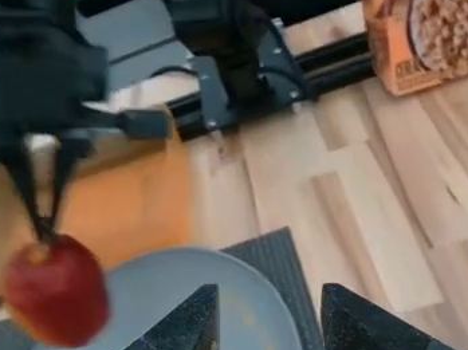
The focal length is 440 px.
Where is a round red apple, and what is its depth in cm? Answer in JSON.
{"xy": [56, 298], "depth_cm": 31.5}
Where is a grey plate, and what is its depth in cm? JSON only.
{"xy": [154, 280], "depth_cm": 44.5}
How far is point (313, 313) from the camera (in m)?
0.381
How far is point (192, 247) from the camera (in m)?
0.445
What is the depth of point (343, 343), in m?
0.090
